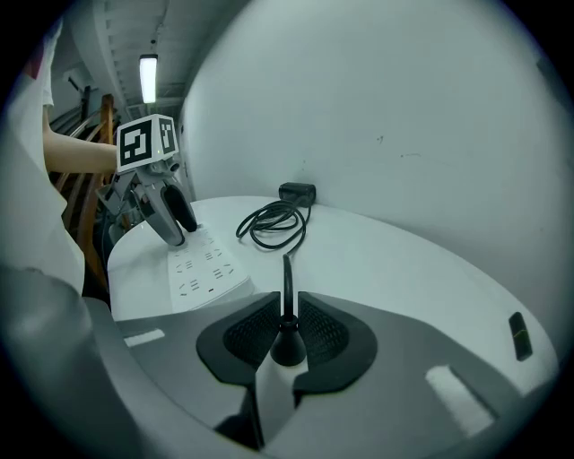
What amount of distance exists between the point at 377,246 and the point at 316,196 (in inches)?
10.94

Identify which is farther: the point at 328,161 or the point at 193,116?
the point at 193,116

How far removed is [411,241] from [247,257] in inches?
13.51

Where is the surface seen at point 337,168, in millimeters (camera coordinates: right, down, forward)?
(146, -175, 369)

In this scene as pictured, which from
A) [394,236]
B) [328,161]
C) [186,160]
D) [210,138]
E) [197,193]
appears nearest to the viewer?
[394,236]

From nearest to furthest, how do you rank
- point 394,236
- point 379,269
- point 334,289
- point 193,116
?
1. point 334,289
2. point 379,269
3. point 394,236
4. point 193,116

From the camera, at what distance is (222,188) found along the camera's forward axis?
41.11 inches

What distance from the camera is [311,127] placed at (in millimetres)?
374

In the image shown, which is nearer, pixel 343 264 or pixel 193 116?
pixel 343 264

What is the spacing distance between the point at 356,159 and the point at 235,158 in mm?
717

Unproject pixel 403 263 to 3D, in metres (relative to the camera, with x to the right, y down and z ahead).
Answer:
(0.193, 0.061, 0.183)

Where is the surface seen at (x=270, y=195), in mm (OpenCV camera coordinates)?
(-85, -148, 629)

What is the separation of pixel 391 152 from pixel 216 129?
1.144 m

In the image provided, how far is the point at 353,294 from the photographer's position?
144mm

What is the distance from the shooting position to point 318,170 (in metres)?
0.415

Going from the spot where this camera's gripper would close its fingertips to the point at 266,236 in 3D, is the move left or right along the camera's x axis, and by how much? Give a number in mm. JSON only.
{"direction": "left", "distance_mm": 38}

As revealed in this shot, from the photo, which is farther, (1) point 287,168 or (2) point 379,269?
(1) point 287,168

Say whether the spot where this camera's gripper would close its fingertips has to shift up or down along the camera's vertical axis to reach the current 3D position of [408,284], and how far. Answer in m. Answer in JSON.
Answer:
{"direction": "down", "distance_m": 0.027}

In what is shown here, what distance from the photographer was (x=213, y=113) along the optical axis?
0.811 meters

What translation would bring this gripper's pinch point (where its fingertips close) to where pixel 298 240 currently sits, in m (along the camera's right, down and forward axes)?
(0.026, -0.026, 0.154)

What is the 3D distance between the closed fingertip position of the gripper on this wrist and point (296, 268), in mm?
89

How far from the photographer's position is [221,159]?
91.4cm

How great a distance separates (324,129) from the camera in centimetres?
35.0

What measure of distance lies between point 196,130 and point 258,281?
74.63 inches

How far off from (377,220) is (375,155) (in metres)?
0.173

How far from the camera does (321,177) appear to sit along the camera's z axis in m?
0.417

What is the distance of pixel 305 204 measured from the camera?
1.370ft
